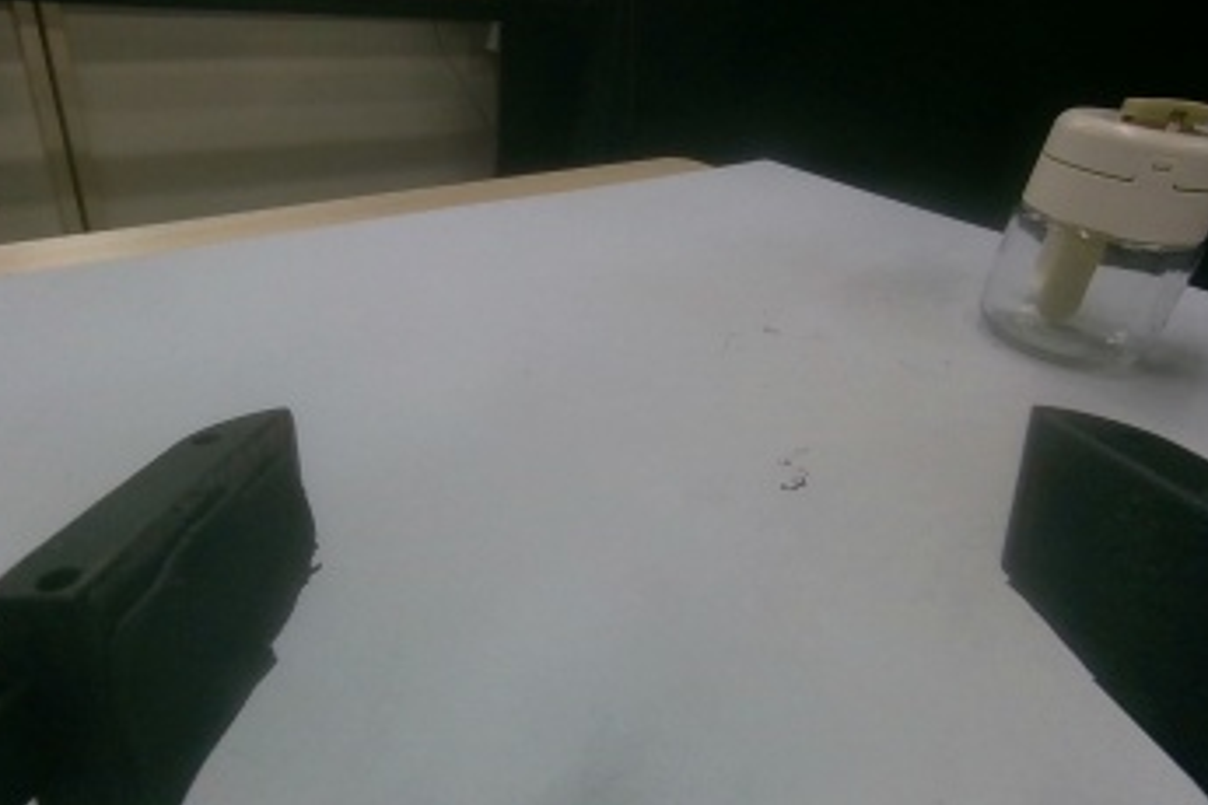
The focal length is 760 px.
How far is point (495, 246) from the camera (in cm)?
44.4
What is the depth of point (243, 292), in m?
0.358
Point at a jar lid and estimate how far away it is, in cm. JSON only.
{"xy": [1139, 166], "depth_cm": 33.7}
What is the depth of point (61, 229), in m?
1.313
